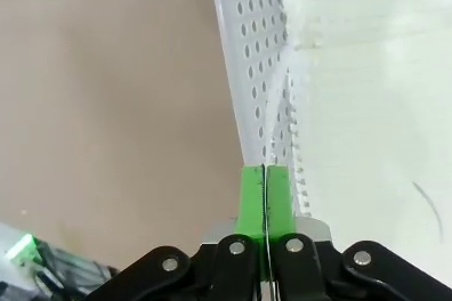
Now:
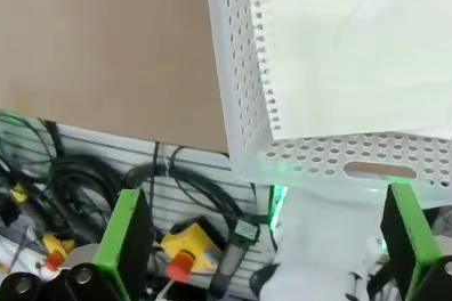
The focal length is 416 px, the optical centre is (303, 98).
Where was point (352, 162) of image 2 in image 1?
out of view
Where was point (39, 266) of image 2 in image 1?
out of view
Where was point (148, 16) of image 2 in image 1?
[195, 187]
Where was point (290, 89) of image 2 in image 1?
hidden
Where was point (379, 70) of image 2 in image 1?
[427, 244]
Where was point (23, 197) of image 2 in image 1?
out of view
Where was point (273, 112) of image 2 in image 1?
hidden
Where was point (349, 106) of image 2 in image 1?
hidden
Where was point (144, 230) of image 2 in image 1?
on the gripper
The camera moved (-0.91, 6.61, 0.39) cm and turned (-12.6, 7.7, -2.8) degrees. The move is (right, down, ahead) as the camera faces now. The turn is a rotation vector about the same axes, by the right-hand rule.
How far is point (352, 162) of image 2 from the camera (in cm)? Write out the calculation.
Same point in image 1: out of view, so can't triangulate
Depth ~ 30.6 cm
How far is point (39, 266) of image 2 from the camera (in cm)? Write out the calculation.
Same point in image 1: out of view, so can't triangulate
Depth ~ 84.3 cm
